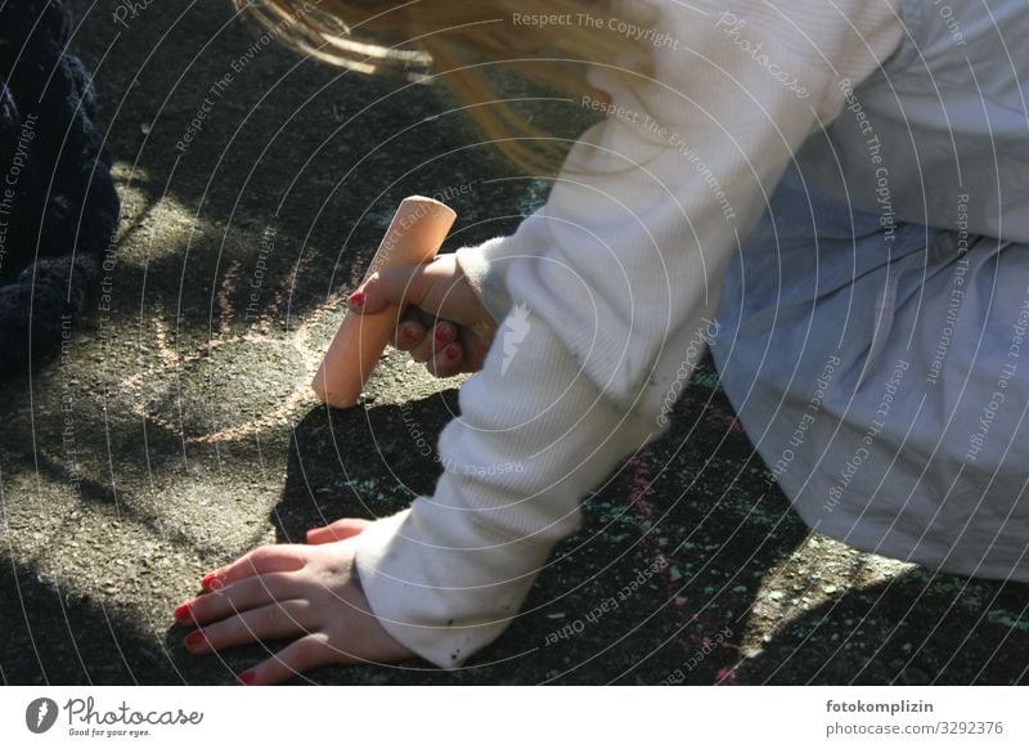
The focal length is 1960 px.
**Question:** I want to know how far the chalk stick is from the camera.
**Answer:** 0.905 m

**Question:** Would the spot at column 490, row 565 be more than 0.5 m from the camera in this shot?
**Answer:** yes

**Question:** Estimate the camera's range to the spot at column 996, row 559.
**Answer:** 0.798 m

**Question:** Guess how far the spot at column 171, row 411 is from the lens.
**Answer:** 0.908 m

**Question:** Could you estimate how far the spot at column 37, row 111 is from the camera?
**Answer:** 0.954 m

